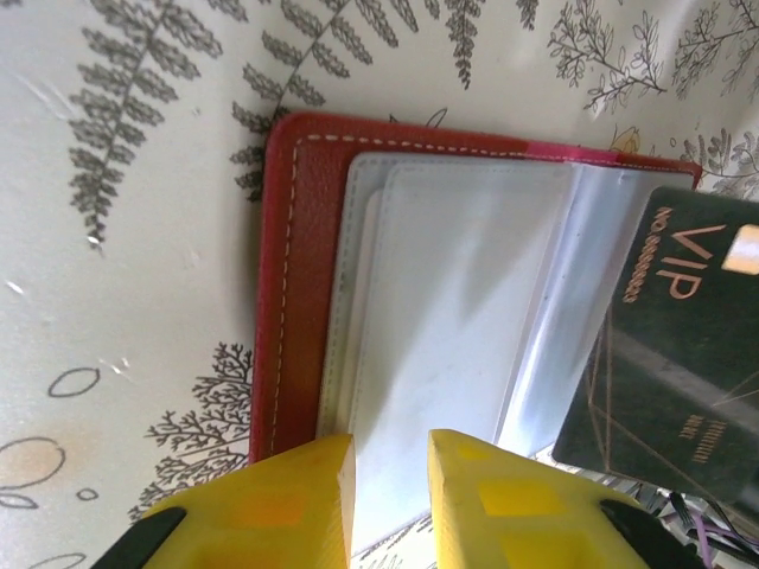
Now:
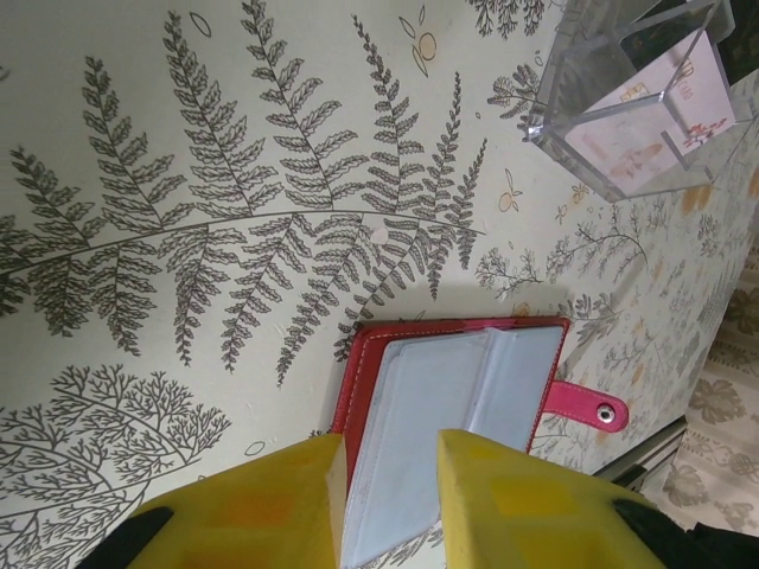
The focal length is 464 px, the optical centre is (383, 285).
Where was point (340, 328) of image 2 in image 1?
[241, 120]
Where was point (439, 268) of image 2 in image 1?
[473, 11]
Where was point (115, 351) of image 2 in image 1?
out of view
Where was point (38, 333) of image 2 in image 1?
out of view
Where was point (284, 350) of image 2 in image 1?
[80, 155]
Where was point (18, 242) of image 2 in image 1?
out of view
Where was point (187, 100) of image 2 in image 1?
out of view
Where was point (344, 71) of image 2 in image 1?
out of view
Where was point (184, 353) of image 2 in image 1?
out of view
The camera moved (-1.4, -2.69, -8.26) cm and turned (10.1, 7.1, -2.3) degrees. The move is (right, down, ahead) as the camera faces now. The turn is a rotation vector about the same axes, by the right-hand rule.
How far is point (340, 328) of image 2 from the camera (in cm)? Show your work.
Match in image 1: (241, 120)
Lens distortion: small
With the camera's turn undone = (241, 120) rotated by (-10.1, -7.1, 2.3) degrees = (189, 196)
Disparity in x = 189 − 340 = -151 px
Pixels from centre = 189 − 383 = -194 px
Depth = (focal length × move right − pixels from centre × move ahead) ÷ disparity = (464 × (-1.4) − (-194) × (-8.26)) ÷ (-151) = (-649.6 − 1602.44) ÷ (-151) = -2252.04 ÷ (-151) = 14.9 cm
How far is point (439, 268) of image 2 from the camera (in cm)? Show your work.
Match in image 1: (473, 11)
Lens distortion: small
With the camera's turn undone = (473, 11) rotated by (-10.1, -7.1, 2.3) degrees = (418, 118)
Disparity in y = 118 − 268 = -150 px
Pixels from centre = 118 − 285 = -167 px
Depth = (focal length × move down − pixels from centre × move ahead) ÷ disparity = (464 × (-2.69) − (-167) × (-8.26)) ÷ (-150) = (-1248.16 − 1379.42) ÷ (-150) = -2627.58 ÷ (-150) = 17.5 cm
